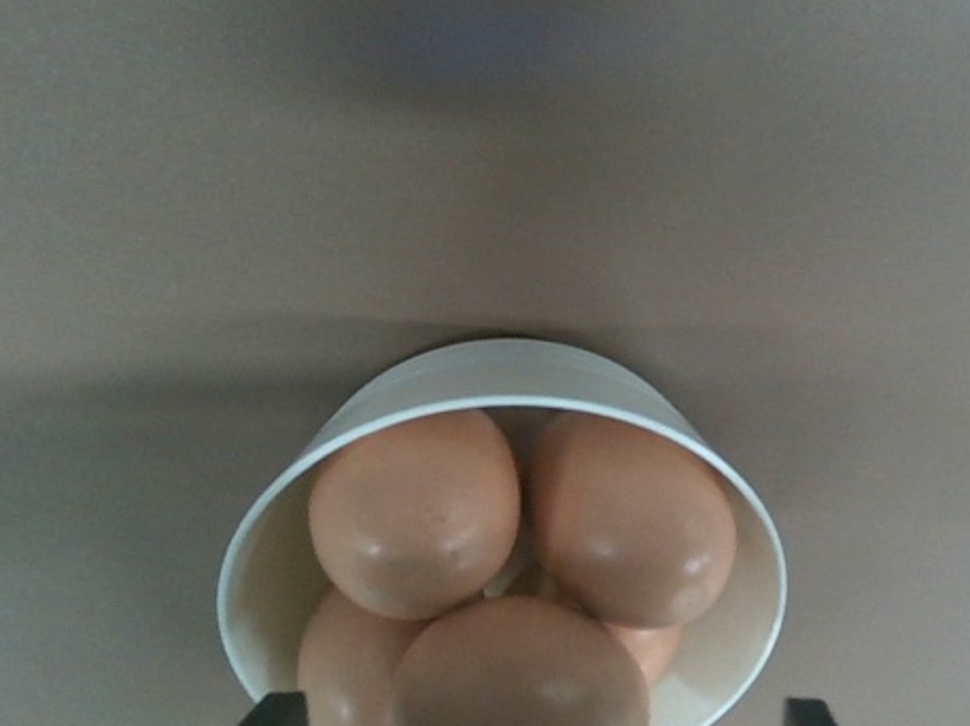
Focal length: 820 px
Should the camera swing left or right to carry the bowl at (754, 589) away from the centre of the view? Left.
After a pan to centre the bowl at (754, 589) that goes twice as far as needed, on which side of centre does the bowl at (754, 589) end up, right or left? Left.
